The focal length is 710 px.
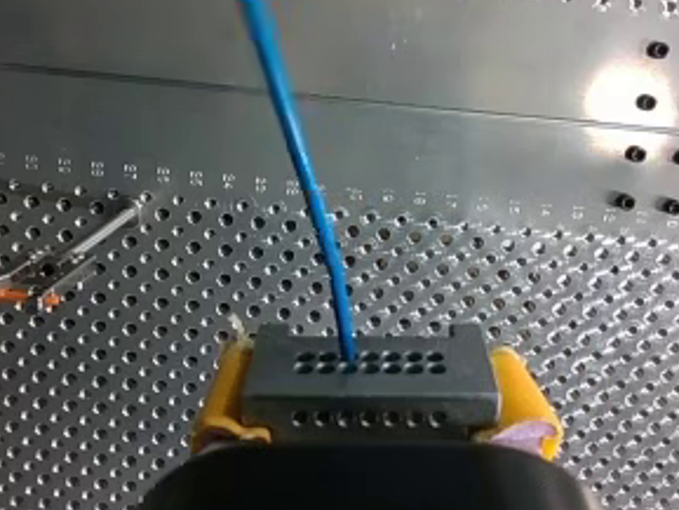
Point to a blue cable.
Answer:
(294,142)

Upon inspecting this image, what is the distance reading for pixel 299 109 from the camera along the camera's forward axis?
16.85 inches

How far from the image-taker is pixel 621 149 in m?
0.430

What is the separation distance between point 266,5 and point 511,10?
0.141m

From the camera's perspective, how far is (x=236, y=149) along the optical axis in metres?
0.437

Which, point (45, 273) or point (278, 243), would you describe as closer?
point (45, 273)

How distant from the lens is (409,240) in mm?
451

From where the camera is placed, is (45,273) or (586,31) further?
(586,31)

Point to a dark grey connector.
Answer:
(424, 372)

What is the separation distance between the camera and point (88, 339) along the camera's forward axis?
0.478 meters

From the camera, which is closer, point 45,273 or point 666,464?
point 45,273

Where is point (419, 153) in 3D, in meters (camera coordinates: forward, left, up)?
(0.434, -0.049, 0.062)

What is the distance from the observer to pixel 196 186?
44.4 centimetres

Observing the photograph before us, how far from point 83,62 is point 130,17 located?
39 mm

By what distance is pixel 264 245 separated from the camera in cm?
45.4

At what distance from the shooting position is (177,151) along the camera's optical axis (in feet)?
1.436

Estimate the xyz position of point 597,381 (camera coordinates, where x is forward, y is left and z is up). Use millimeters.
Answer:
(475, -176, -86)

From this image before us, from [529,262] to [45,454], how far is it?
0.360 metres

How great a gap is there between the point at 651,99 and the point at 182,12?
0.279 m
